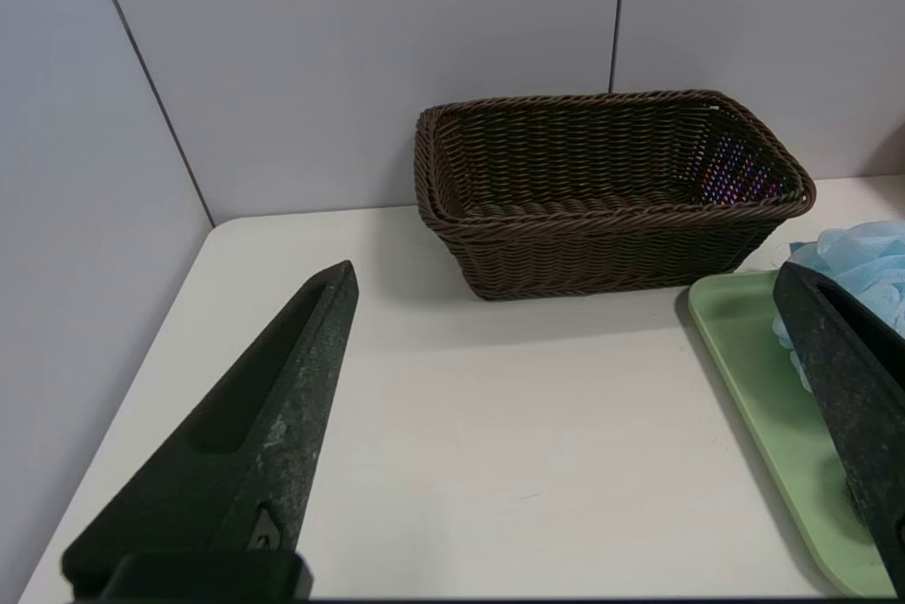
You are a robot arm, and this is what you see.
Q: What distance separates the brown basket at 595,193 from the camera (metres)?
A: Approximately 0.576 m.
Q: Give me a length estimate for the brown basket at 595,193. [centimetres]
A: I'd say 29.1 cm.
